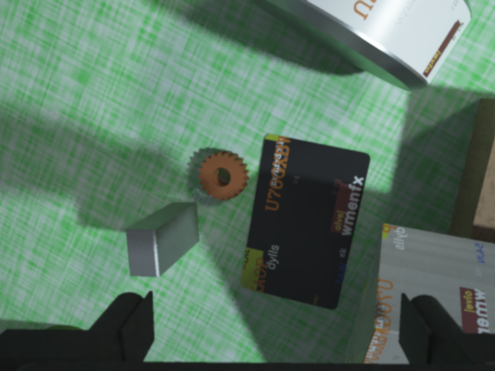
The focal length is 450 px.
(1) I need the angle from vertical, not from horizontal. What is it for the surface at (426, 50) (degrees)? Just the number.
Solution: 37
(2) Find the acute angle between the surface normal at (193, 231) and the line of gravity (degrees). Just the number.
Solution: 90
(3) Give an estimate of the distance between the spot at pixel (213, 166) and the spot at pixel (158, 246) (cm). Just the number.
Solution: 5.1
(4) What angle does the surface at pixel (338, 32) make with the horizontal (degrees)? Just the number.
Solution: 46
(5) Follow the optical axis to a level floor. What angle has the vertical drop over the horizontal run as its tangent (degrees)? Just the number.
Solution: 72
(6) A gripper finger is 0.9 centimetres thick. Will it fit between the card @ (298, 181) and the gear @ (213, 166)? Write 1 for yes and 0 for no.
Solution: 0
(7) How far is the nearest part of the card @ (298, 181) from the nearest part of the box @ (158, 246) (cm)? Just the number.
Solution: 2.6
